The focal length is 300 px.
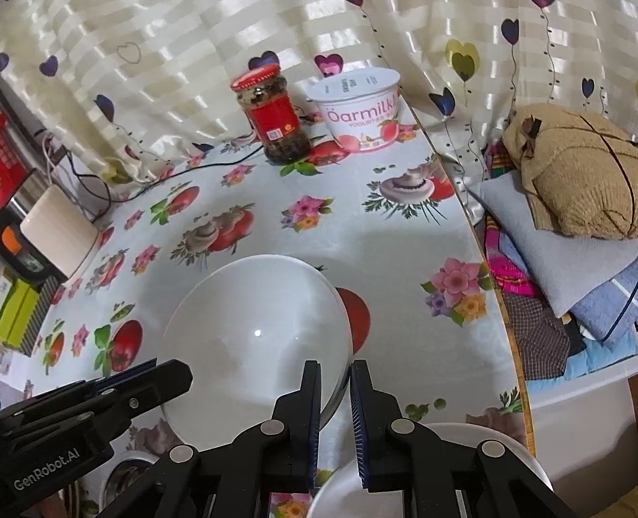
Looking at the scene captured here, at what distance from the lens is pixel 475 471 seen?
0.053 metres

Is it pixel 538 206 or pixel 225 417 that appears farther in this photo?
pixel 538 206

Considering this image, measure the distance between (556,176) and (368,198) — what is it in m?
0.285

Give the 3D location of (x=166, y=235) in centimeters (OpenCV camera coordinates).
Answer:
(-22.3, -4.0, 39.0)

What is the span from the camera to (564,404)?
55.1cm

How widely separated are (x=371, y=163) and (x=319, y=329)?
239mm

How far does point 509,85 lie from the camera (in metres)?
0.346

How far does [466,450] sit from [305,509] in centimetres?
13.7

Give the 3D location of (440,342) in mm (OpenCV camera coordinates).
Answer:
(81, 54, 179)

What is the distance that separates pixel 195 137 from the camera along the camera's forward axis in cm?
49.6

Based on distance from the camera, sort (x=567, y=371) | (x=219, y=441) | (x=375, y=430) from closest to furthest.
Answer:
(x=375, y=430) → (x=219, y=441) → (x=567, y=371)

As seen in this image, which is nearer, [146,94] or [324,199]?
[324,199]

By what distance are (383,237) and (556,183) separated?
294 mm

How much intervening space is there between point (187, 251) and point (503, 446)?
14.16 inches

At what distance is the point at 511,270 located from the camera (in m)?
0.422

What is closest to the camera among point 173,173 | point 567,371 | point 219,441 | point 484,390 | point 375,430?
point 375,430

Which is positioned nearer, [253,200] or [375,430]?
[375,430]

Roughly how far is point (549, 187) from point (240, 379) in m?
0.446

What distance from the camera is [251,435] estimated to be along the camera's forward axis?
69mm

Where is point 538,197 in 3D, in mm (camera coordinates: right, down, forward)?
(339, -109, 362)

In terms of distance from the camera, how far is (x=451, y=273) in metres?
0.207

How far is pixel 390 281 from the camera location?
223mm

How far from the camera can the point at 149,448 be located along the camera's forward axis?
191mm
